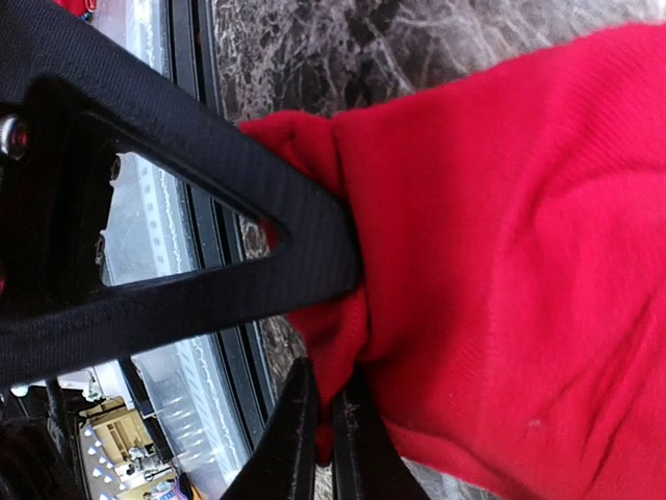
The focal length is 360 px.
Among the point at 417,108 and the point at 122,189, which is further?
the point at 122,189

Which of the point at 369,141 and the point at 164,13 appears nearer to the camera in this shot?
the point at 369,141

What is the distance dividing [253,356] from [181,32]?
0.461ft

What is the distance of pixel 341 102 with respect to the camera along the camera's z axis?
0.072m

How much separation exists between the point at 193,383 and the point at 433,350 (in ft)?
0.669

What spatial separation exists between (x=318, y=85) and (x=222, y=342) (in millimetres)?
132

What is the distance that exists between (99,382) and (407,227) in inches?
37.41

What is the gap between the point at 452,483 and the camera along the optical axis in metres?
0.071

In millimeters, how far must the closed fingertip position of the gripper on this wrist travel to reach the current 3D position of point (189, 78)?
123

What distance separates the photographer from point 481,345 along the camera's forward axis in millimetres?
56

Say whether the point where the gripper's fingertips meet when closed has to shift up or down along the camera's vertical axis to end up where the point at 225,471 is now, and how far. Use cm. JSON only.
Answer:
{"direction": "down", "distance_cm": 14.2}

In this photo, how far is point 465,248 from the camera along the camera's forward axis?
55 mm

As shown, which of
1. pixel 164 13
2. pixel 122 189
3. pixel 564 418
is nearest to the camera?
pixel 564 418

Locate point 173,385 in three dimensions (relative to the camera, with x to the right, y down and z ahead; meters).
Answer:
(-0.137, 0.123, 0.291)

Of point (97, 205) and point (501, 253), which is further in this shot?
point (97, 205)

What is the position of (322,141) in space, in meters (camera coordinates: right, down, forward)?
(0.000, -0.022, 0.069)

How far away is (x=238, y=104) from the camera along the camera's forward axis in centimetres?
10.3

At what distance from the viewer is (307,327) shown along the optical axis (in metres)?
0.076

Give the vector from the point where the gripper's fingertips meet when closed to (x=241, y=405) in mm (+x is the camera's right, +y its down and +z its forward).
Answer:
(-42, 48, 84)

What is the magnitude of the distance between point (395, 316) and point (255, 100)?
0.071 metres

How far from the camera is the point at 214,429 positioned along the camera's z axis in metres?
0.213

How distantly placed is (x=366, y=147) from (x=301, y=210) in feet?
0.055

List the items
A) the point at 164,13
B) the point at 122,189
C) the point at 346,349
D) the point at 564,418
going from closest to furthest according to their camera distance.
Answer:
the point at 564,418
the point at 346,349
the point at 164,13
the point at 122,189

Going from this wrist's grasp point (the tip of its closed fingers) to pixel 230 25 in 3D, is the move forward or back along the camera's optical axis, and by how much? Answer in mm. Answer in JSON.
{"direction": "forward", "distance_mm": 17}

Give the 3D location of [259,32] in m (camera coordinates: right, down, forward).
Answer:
(-0.018, -0.062, 0.087)

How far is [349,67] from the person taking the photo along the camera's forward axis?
6.8 centimetres

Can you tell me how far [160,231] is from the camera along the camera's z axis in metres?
0.188
